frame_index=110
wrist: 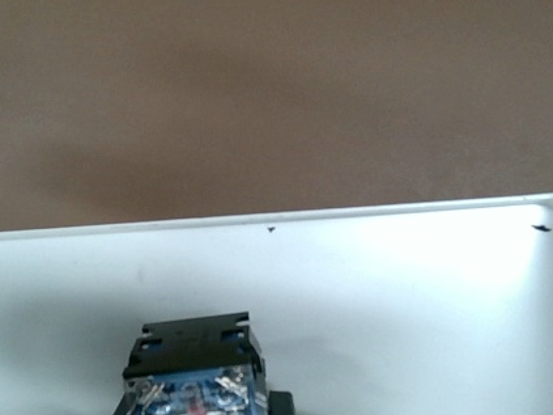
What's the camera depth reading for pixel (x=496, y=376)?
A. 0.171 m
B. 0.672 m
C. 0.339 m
A.

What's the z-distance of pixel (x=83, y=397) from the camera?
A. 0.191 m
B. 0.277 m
A.

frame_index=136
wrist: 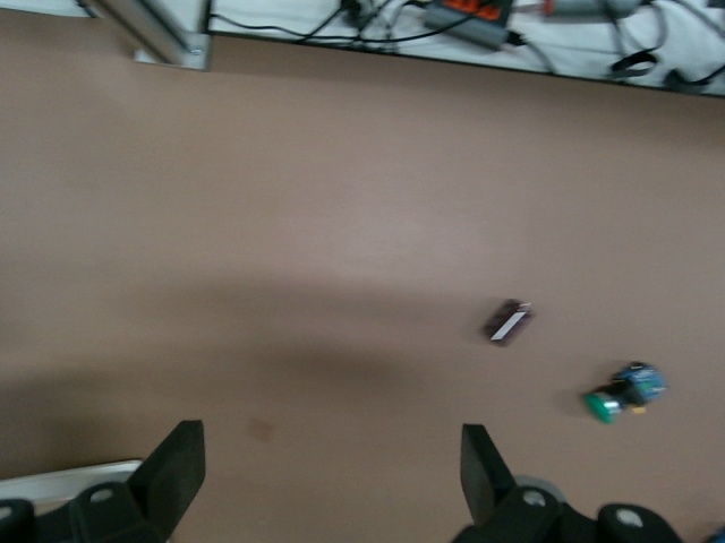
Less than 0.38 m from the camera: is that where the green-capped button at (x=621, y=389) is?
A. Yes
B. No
B.

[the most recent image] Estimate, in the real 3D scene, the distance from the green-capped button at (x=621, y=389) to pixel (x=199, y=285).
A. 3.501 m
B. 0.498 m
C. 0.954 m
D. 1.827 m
B.

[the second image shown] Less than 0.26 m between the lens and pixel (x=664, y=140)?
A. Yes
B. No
B.

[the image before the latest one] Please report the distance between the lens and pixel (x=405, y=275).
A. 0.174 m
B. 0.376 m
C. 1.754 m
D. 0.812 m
A.

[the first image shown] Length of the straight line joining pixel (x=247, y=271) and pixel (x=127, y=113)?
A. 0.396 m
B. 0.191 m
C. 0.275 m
C.

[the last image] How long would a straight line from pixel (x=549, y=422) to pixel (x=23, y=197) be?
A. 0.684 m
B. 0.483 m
A.

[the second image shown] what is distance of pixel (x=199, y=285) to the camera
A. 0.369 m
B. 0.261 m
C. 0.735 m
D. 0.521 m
D.

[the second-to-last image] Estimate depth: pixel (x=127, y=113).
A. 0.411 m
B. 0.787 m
A.

